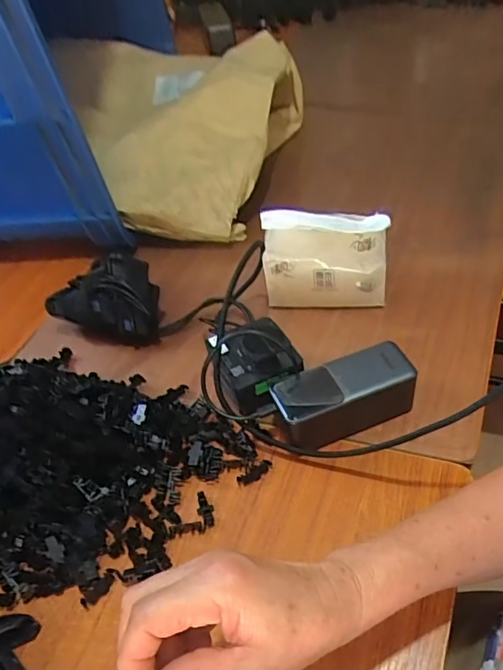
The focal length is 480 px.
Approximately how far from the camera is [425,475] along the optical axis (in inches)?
15.76

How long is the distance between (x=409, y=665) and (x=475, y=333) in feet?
1.224

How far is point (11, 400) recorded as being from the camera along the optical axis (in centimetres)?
51.8

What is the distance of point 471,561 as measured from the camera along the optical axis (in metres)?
0.256

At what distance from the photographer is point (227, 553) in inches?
9.29

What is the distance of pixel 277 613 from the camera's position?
0.215m

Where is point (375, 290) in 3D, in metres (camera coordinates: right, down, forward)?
(0.143, -0.040, 0.568)

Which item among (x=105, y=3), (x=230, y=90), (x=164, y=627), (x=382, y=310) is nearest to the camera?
(x=164, y=627)

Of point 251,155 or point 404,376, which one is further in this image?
point 251,155

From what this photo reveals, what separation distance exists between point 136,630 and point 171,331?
0.413 m

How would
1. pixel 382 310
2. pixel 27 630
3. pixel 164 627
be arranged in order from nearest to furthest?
pixel 164 627 < pixel 27 630 < pixel 382 310

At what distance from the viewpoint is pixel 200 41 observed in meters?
1.349

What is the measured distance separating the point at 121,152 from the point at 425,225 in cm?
39.9

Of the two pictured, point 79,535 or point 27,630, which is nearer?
point 27,630

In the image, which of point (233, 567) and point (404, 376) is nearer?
point (233, 567)

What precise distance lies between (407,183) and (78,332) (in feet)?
1.824

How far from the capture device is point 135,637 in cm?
21.7

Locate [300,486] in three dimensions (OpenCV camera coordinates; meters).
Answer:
(0.043, 0.137, 0.414)

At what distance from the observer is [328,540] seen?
1.206 ft

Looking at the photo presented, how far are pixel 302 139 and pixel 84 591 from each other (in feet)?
2.627

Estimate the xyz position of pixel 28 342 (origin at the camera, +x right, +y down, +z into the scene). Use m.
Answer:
(-0.236, 0.026, 0.617)

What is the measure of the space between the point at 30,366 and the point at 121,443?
181 mm

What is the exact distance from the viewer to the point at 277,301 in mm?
598
